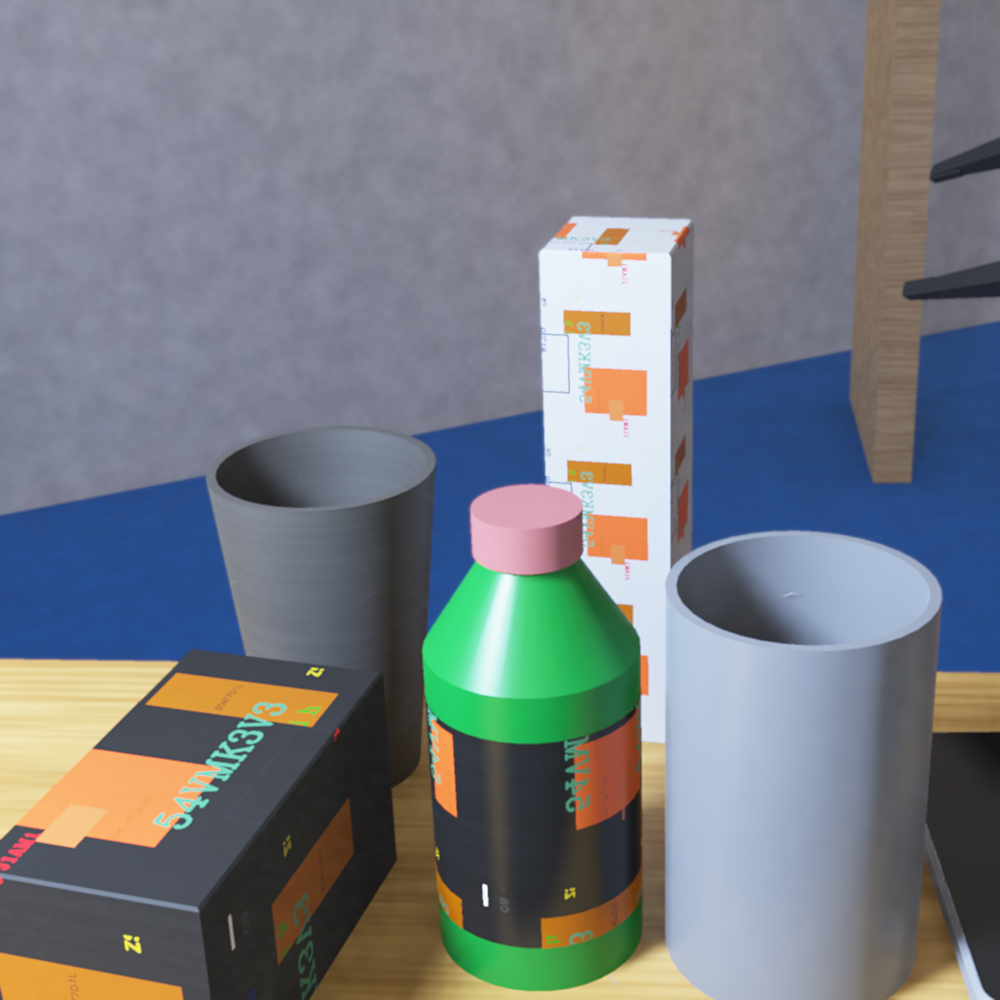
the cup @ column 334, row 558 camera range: 0.523 metres
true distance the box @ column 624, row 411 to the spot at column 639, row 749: 0.126 metres
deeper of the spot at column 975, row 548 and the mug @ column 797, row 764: the spot at column 975, row 548
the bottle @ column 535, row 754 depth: 0.444 metres
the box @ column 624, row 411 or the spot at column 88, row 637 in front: the box @ column 624, row 411
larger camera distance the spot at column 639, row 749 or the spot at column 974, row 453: the spot at column 974, row 453
